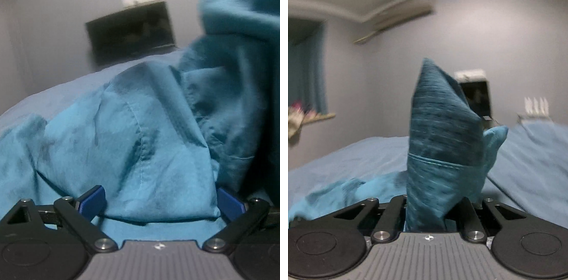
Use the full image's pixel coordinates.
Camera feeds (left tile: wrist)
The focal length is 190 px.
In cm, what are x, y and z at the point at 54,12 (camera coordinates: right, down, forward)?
(-100.1, -140.8, 160.5)

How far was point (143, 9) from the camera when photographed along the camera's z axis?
138.1 cm

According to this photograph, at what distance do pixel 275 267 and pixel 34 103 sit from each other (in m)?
0.954

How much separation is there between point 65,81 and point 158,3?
1303 millimetres

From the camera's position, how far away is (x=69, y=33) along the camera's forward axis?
170.9 cm

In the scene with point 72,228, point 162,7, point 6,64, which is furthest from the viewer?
point 6,64

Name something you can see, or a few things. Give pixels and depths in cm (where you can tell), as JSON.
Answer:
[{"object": "dark screen", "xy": [129, 34], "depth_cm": 151.7}, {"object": "large teal garment", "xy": [129, 139]}, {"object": "blue bed sheet", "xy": [66, 88]}]

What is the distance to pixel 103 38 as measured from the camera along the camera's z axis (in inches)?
60.54

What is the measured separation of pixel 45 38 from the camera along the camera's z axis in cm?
175.1

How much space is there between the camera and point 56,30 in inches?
66.89

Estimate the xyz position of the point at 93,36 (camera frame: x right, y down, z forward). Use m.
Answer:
(-0.450, -0.945, 1.527)

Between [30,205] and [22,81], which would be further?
[22,81]

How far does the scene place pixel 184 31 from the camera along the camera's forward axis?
5.223 ft

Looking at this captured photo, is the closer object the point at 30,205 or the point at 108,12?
the point at 30,205

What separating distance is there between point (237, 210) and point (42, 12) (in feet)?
8.065

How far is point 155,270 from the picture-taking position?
4.8cm

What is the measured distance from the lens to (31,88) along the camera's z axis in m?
2.047

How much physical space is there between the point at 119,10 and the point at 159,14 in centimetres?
46.0
